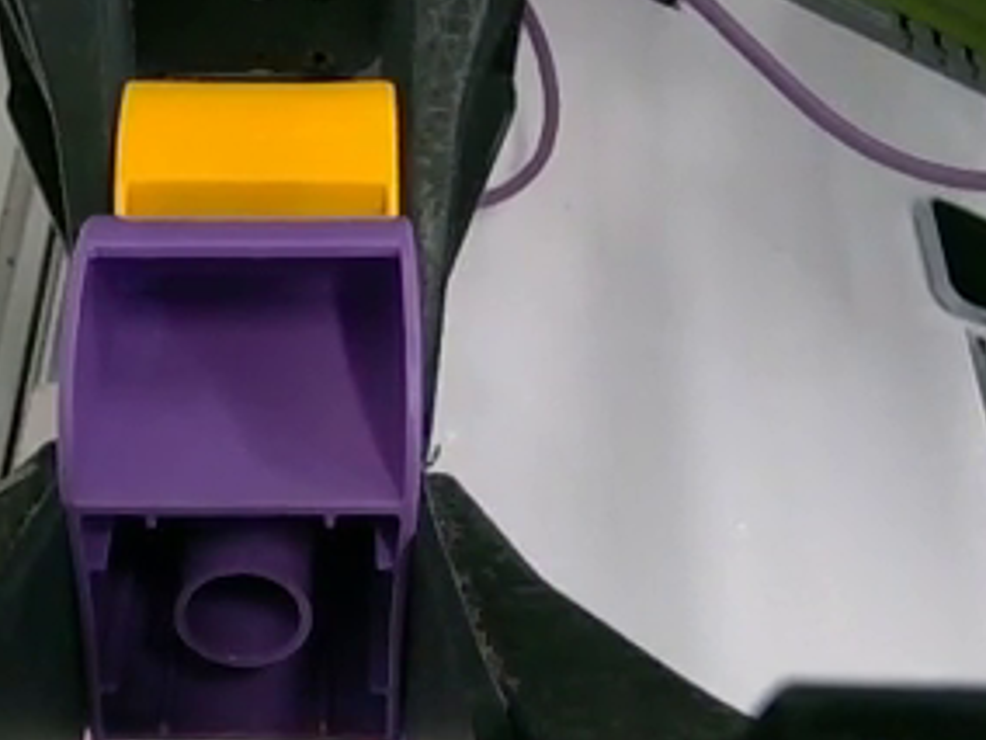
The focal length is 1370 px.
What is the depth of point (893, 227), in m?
0.774
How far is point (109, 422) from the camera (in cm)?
12.5
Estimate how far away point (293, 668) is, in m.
0.141
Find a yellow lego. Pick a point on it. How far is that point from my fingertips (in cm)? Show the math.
Where the fingertips would meet: at (246, 491), depth ~ 14.9 cm
Yellow lego: at (206, 151), depth ~ 15.2 cm
Forward = object depth - fingertip depth = 15.2 - 14.9 = 0.3 cm
Right of the fingertips ~ -0.5 cm
Down from the fingertips ~ -3.7 cm
Straight-line distance = sqrt(forward**2 + right**2 + down**2) = sqrt(0.3**2 + (-0.5)**2 + (-3.7)**2) = 3.7 cm
